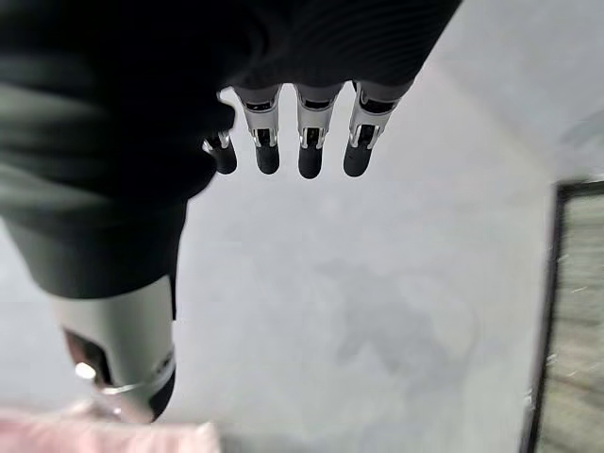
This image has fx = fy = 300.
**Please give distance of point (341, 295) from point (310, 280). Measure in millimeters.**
About 49 mm

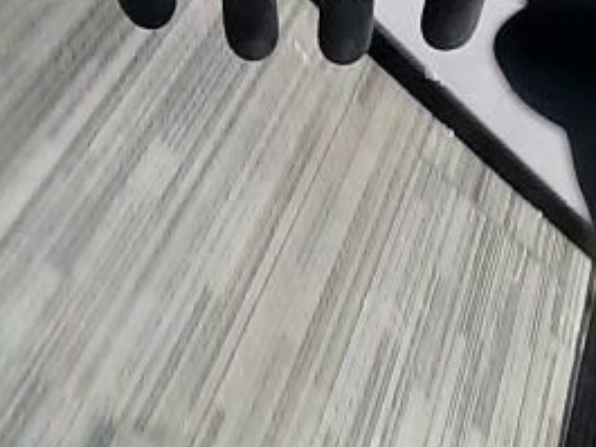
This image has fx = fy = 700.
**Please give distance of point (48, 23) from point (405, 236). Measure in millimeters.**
About 481 mm

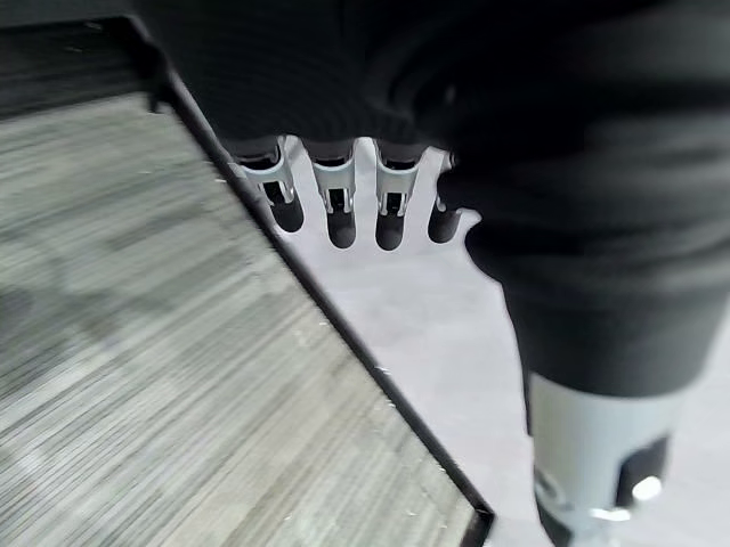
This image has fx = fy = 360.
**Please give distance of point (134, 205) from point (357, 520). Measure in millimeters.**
About 677 mm

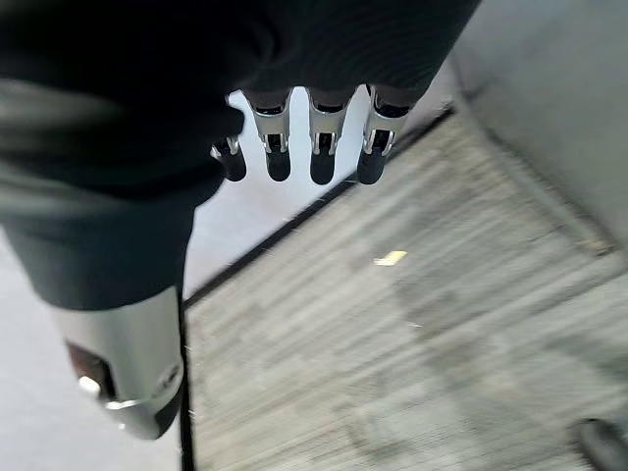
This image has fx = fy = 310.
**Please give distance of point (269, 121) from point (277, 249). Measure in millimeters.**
About 846 mm

